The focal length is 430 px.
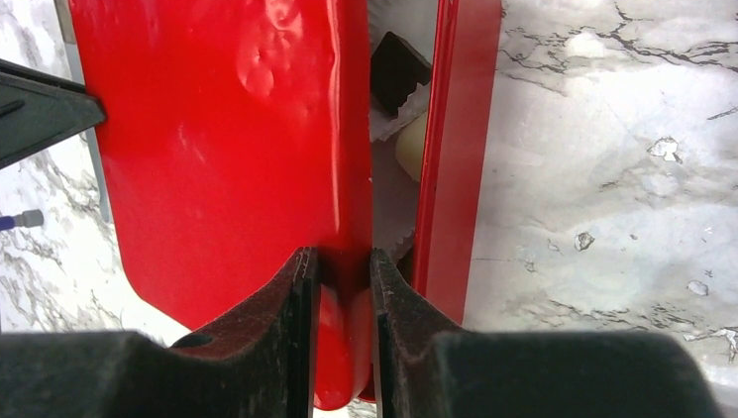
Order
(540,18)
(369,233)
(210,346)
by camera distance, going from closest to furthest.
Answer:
(210,346)
(369,233)
(540,18)

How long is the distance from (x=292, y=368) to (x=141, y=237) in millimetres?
184

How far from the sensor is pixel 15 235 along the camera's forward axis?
50.5 centimetres

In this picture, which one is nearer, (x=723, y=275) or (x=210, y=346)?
(x=210, y=346)

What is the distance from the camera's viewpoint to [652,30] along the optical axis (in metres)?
0.157

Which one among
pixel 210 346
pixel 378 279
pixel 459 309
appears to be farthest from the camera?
pixel 459 309

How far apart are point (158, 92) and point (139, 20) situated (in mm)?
33

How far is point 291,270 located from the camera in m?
0.115

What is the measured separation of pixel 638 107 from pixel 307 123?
0.409 feet

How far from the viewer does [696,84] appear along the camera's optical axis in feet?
0.500

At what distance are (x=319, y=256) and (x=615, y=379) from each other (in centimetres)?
12.3

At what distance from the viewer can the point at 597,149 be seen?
17.2 centimetres

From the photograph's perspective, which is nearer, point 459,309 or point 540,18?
point 540,18

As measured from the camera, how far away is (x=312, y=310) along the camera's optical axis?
0.110m

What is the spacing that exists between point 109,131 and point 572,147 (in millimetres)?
227

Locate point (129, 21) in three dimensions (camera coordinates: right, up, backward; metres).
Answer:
(-0.110, 0.086, -0.191)

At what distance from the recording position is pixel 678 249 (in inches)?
6.44

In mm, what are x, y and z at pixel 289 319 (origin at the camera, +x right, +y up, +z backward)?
(-16, -23, -89)

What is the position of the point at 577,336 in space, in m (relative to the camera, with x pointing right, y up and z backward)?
(0.016, -0.010, -0.034)

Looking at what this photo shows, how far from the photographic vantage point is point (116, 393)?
0.031m

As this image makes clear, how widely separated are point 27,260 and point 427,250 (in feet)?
1.779

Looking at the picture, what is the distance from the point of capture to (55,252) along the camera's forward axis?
0.451 m
